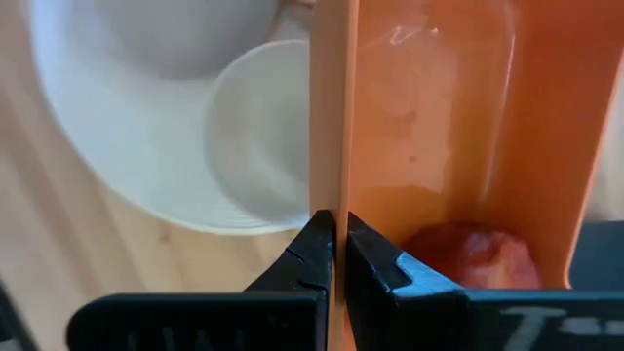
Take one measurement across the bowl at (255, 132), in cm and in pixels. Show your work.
True span ≈ 13.6 cm
Edges: (256, 47), (256, 215)
Span in pixels = 215 - 47 = 168 px
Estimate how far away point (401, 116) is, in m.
0.17
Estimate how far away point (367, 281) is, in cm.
7.0
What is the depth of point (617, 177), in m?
0.36
